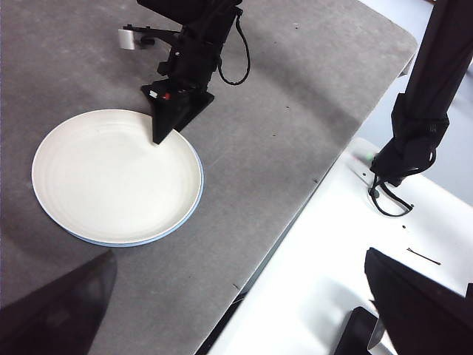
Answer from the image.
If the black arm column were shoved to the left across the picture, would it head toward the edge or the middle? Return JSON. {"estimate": "the middle"}
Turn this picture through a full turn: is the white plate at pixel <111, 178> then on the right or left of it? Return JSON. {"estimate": "left"}
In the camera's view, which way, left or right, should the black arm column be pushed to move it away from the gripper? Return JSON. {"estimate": "right"}
